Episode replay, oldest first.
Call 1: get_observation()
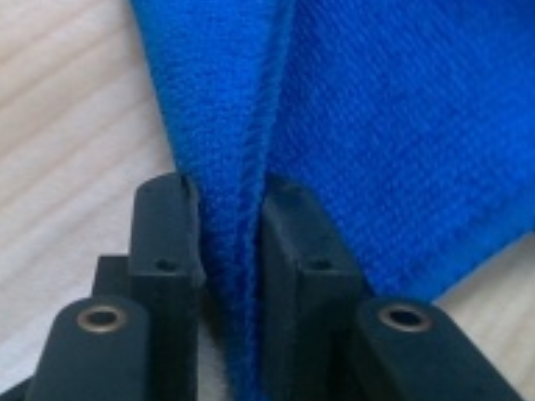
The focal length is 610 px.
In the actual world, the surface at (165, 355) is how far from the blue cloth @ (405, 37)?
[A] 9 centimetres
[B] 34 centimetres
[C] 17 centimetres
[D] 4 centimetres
A
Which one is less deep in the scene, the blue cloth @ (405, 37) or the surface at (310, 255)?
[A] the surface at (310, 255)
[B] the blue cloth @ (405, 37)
A
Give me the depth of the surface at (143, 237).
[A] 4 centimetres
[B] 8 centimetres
B
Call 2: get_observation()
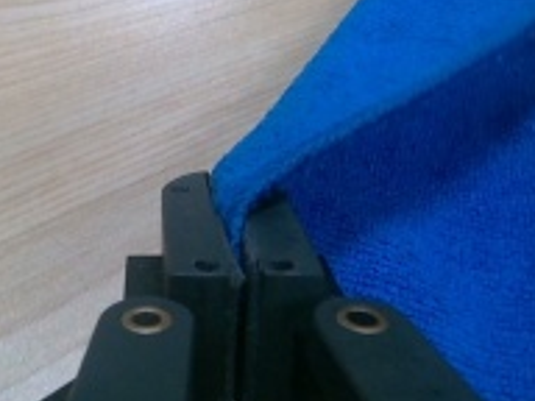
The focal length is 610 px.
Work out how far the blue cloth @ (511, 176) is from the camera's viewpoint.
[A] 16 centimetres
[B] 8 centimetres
A
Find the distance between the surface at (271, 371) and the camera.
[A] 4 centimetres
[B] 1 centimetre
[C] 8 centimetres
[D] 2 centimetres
C
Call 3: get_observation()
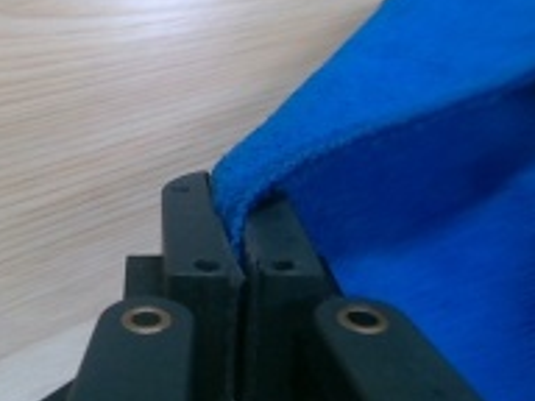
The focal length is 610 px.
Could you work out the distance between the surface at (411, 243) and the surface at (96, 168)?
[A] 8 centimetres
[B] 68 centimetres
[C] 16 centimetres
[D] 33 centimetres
A
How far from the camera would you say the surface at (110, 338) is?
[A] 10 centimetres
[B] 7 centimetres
B
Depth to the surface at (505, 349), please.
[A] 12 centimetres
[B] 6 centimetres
A
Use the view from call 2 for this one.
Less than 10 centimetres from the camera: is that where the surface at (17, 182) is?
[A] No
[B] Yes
A
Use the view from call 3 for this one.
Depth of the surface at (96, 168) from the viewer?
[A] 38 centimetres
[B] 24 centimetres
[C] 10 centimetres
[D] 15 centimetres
D
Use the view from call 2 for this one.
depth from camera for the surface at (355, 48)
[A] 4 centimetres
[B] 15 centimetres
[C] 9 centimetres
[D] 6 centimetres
B
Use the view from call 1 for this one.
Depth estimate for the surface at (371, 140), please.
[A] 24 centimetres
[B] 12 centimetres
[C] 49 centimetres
B
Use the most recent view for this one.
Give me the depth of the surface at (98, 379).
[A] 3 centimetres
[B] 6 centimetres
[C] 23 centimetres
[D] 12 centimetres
B
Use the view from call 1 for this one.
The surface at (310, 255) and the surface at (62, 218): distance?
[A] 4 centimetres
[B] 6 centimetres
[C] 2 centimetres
B
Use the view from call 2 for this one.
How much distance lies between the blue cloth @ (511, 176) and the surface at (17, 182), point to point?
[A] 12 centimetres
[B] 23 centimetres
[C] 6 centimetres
A
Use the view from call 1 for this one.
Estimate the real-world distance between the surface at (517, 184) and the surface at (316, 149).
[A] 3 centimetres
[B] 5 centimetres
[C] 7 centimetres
A
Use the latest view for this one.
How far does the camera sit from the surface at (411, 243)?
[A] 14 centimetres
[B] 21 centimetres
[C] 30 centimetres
A
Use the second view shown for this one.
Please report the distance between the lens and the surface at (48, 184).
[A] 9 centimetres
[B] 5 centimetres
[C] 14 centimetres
C
